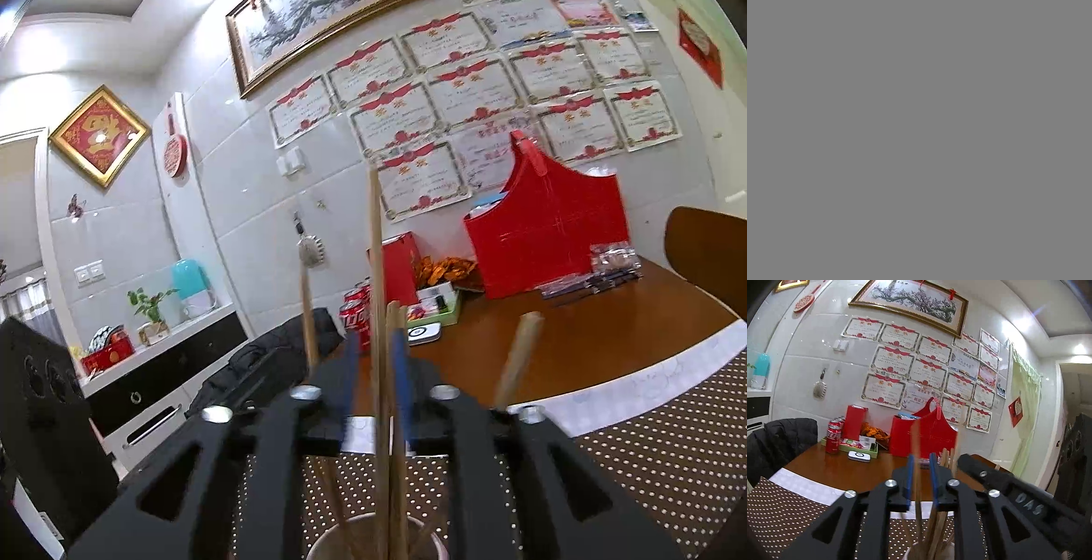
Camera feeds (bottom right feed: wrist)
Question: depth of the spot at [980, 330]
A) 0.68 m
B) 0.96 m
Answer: B)

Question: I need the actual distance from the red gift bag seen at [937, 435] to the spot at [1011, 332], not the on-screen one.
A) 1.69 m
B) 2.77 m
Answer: A)

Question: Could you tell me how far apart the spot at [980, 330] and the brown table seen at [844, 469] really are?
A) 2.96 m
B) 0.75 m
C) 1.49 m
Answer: C)

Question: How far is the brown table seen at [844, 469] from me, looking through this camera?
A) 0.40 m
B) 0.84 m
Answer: A)

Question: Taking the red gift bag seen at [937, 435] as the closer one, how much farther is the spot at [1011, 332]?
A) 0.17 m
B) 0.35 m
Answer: B)

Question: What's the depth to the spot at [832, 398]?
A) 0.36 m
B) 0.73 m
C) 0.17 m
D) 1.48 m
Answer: B)

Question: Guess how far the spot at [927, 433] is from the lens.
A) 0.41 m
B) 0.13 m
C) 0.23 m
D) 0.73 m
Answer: D)

